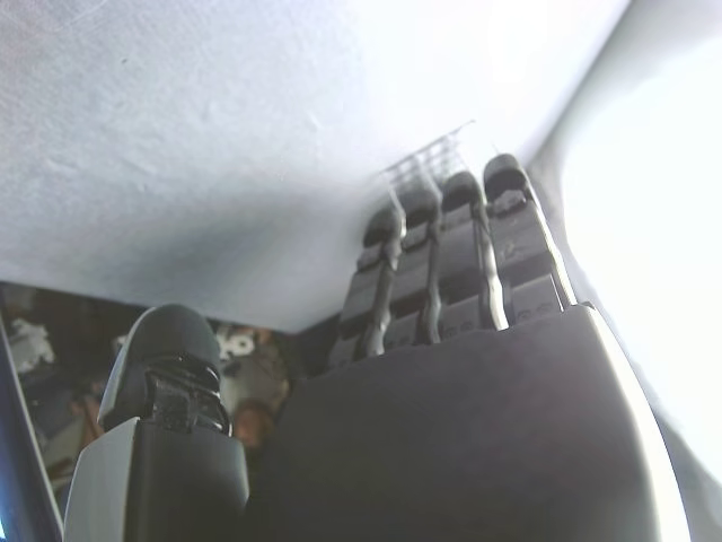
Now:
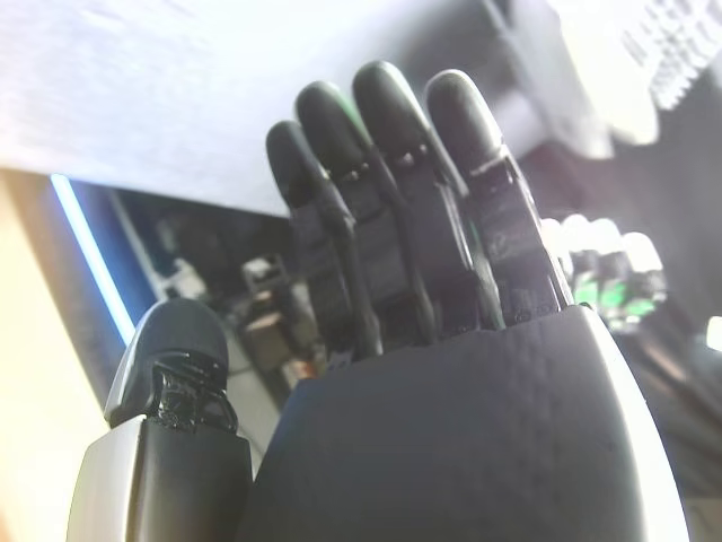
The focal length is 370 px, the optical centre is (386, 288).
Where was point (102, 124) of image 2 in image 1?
[26, 235]
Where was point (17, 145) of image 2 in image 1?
out of view
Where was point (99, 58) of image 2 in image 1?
[48, 190]
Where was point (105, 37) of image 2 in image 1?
[60, 178]
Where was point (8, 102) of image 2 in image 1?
out of view
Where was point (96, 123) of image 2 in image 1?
[21, 234]
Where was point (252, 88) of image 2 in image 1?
[183, 220]
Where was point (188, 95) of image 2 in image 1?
[121, 221]
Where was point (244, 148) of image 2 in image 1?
[160, 260]
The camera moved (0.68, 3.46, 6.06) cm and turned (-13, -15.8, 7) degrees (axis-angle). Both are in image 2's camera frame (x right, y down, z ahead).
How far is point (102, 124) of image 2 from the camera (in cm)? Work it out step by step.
Same point in image 1: (26, 235)
Lens distortion: small
With the camera's turn undone = (26, 235) rotated by (13, 15.8, -7) degrees = (169, 197)
Disparity in y = 197 - 124 = 73 px
Pixels from centre = 197 - 288 = -91 px
Depth = (focal length * move down - pixels from centre * move ahead) / disparity = (370 * 3.46 - (-91) * 6.06) / 73 = (1280.2 - (-551.46)) / 73 = 1831.66 / 73 = 25.1 cm
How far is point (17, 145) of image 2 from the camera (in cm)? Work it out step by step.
Same point in image 1: out of view, so can't triangulate
Depth: about 22.5 cm
